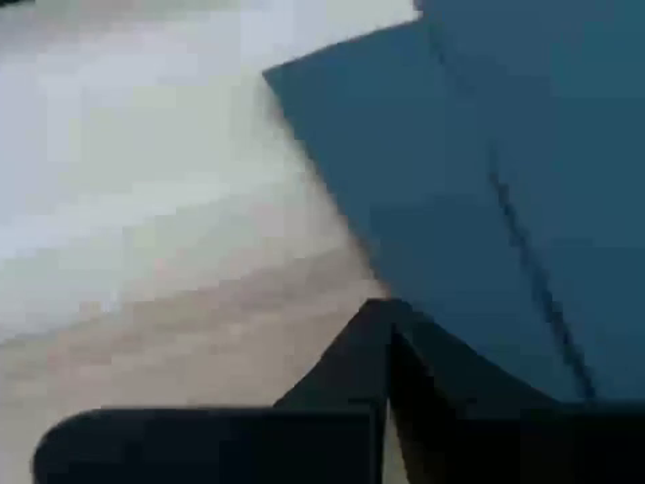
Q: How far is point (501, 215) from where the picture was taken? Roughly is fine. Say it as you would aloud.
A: Thirteen centimetres
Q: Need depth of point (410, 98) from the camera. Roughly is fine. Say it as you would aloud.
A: Fourteen centimetres
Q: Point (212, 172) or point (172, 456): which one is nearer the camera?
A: Point (172, 456)
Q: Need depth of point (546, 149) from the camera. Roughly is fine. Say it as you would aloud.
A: Thirteen centimetres
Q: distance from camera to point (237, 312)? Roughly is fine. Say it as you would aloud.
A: Eleven centimetres
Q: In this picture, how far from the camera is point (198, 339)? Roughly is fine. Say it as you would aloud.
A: Eleven centimetres
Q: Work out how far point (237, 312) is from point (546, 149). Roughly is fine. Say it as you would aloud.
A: Eleven centimetres
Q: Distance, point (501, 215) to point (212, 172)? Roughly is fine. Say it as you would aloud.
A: Nine centimetres
